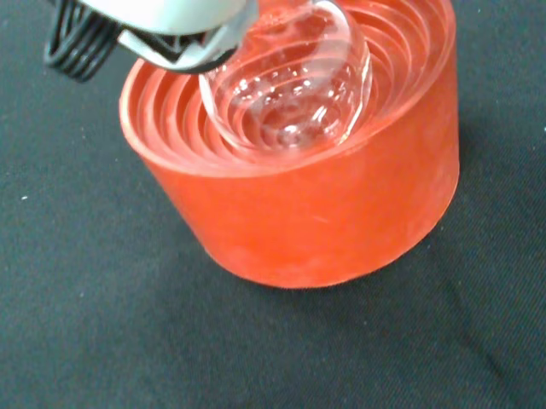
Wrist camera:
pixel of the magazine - Not visible.
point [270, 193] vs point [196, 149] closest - Point [270, 193].
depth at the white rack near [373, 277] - Not visible.
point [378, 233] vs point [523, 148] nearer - Point [378, 233].
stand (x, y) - [316, 205]
